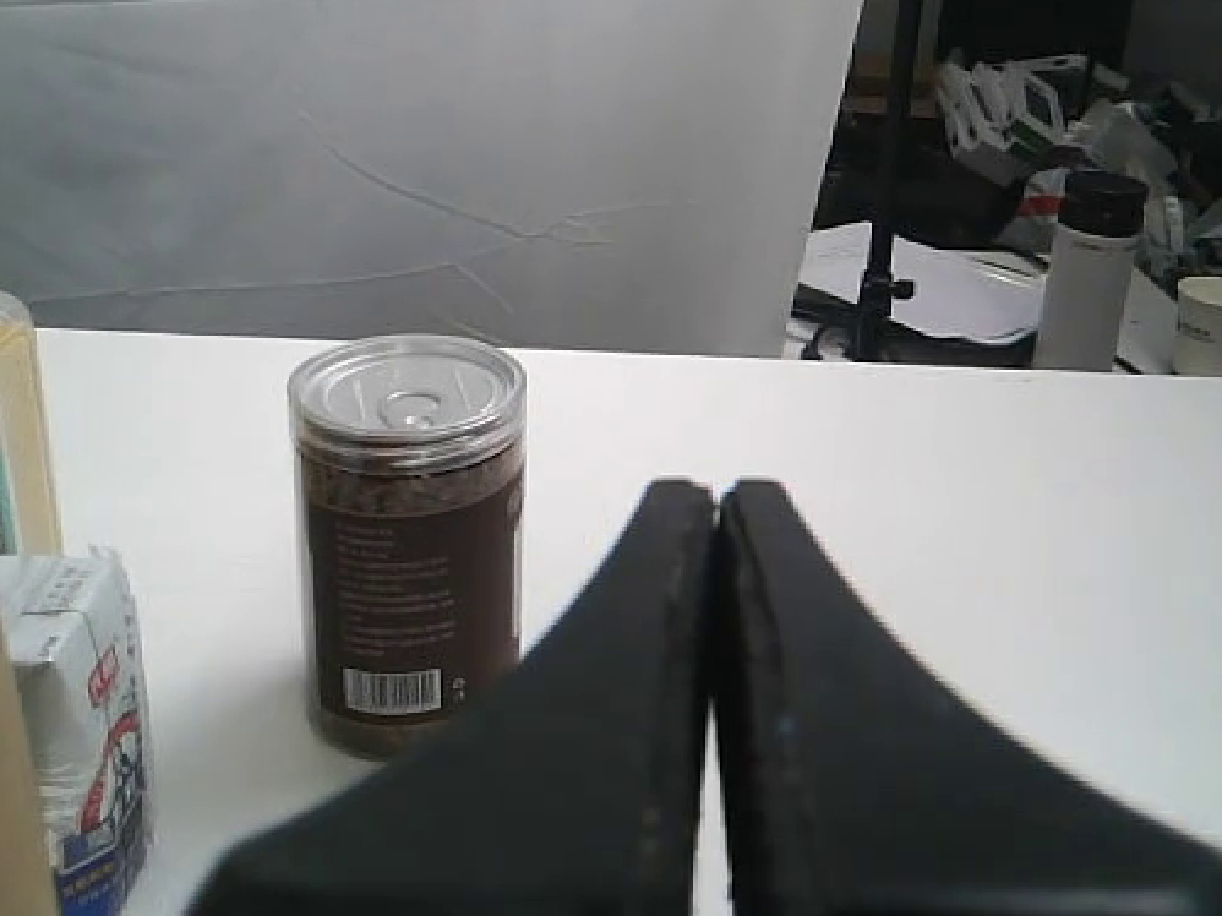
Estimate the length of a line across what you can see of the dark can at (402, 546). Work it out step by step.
Actual size ~ 6.9 cm
Endpoints: (299, 546), (517, 546)
Apparent size = 517 - 299 = 218 px
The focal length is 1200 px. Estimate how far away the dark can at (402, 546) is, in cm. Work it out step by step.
Depth = focal length * actual size / apparent size = 1200 * 6.9 / 218 = 38.0 cm
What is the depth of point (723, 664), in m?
0.102
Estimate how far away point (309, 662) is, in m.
0.411
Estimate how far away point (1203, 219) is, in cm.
285.8
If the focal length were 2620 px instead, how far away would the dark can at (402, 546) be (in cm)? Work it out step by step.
Depth = focal length * actual size / apparent size = 2620 * 6.9 / 218 = 82.9 cm
